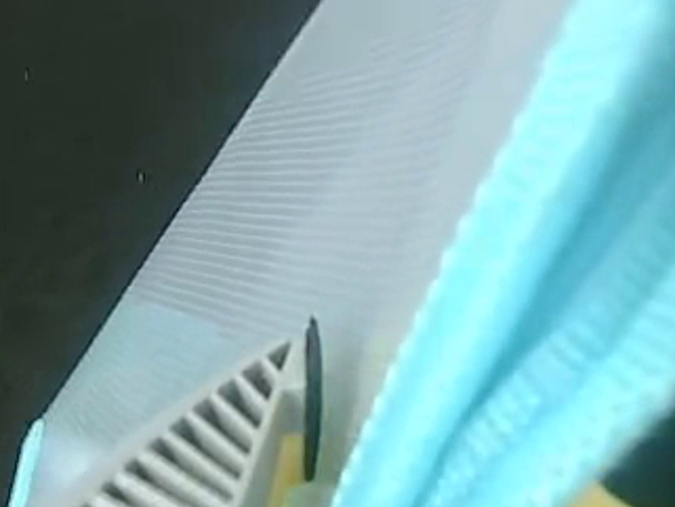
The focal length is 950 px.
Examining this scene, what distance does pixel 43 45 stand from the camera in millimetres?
379

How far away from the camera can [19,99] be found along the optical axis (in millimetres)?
365

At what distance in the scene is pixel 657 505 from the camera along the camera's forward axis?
0.733ft

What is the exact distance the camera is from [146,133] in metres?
0.336

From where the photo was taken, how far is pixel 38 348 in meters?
0.298

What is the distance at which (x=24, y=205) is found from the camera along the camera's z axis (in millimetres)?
334

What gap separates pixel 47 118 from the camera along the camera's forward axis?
13.97 inches
